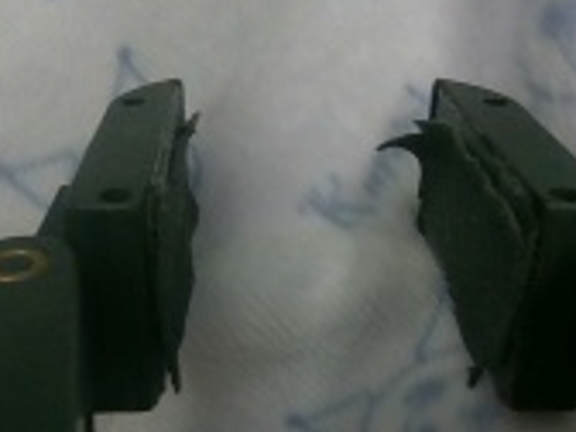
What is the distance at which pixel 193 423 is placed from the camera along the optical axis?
0.110 meters

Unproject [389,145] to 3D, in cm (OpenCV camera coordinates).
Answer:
(1.7, -1.2, 12.4)

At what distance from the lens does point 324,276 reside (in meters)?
0.115

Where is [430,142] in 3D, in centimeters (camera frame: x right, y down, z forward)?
(2.1, -1.1, 11.3)

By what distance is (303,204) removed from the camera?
12.3 centimetres

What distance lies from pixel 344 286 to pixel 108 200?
45 millimetres

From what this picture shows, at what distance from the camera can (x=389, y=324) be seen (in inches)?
4.44

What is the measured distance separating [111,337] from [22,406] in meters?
0.025

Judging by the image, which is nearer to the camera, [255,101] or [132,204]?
[132,204]

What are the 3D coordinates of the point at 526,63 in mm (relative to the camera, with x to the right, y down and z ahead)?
(42, -27, 132)

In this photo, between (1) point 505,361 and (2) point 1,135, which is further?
(2) point 1,135

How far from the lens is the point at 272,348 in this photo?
0.112 m

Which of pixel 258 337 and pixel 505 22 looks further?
pixel 505 22

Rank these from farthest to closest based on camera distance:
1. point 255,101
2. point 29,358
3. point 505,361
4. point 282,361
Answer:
point 255,101, point 282,361, point 505,361, point 29,358

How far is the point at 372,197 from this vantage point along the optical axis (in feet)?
0.404

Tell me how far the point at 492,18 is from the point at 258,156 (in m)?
0.051

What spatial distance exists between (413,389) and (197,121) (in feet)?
0.181

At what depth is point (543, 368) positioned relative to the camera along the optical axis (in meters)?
0.086

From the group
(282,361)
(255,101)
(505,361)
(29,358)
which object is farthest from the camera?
(255,101)

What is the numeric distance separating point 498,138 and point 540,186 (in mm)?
13

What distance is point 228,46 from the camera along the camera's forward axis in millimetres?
138

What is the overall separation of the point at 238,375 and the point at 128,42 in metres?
0.067

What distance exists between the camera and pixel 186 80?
13.6cm
